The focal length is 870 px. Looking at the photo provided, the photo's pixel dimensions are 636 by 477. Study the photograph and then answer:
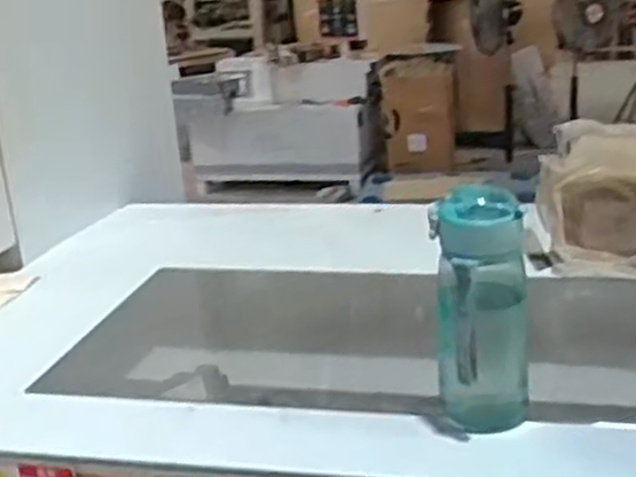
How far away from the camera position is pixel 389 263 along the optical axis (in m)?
1.20

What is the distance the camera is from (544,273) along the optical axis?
1.04 metres

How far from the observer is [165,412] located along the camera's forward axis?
0.79m

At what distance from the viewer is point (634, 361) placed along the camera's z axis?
1016 mm

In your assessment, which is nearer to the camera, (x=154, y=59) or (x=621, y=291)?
(x=621, y=291)

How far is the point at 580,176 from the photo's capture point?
0.99 meters

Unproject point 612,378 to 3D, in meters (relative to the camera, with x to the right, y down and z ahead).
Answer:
(0.318, 0.151, 0.931)

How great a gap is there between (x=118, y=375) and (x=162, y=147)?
58.9 centimetres

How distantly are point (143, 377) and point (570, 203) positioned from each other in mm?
550

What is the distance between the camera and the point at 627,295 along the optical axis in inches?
38.96

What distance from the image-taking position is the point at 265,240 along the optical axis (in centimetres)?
126.3

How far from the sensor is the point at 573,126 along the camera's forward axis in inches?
47.59

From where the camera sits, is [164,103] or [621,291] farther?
[164,103]

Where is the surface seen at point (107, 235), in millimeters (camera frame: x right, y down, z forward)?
(-296, -4, 1240)

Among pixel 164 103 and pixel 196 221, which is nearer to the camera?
pixel 196 221

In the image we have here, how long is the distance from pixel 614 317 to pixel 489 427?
14.57 inches

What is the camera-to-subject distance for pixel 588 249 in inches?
38.93

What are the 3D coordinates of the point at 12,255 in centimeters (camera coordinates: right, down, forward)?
(-39.9, 2.2, 115.4)

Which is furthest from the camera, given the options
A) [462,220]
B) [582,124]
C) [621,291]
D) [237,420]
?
[582,124]

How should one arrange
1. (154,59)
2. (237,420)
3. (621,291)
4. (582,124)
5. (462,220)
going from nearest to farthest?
(462,220) < (237,420) < (621,291) < (582,124) < (154,59)

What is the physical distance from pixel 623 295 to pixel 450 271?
39.1 centimetres

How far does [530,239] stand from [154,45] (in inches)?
30.75

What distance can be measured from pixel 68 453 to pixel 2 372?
17.1cm
